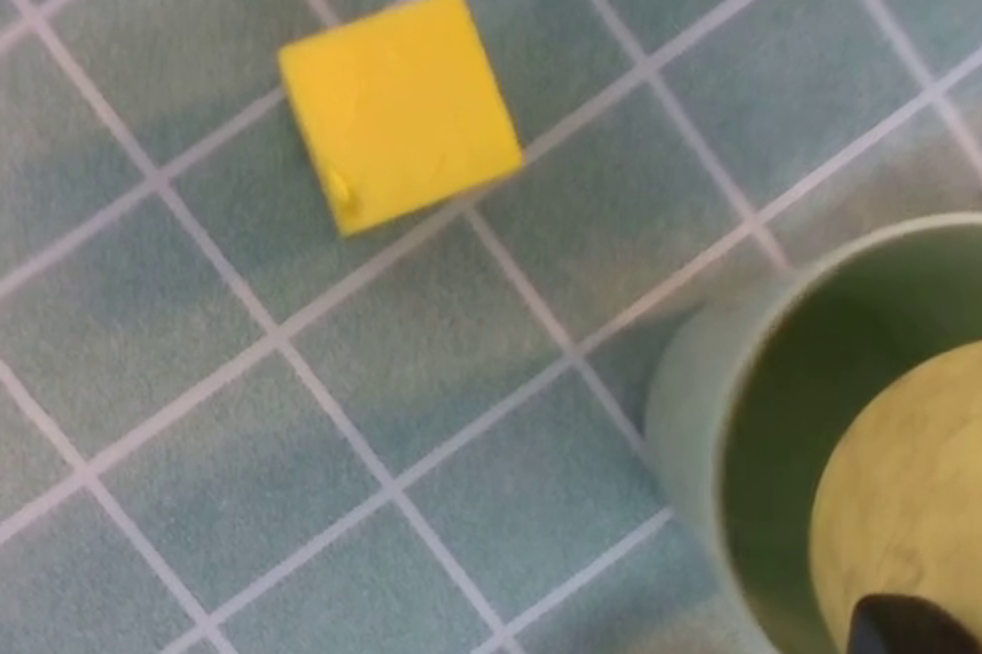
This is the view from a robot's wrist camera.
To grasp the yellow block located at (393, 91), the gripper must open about 0.036 meters.
